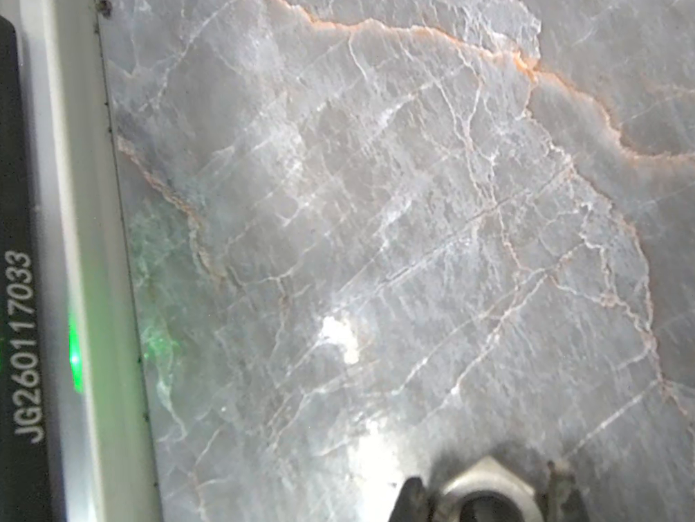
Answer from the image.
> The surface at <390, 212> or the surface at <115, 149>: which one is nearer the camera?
the surface at <390, 212>
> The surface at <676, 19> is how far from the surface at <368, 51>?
about 8.4 cm
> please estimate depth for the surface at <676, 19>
about 10.1 cm
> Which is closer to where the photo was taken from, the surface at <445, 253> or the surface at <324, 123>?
the surface at <445, 253>
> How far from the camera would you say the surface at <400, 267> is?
about 11.7 cm
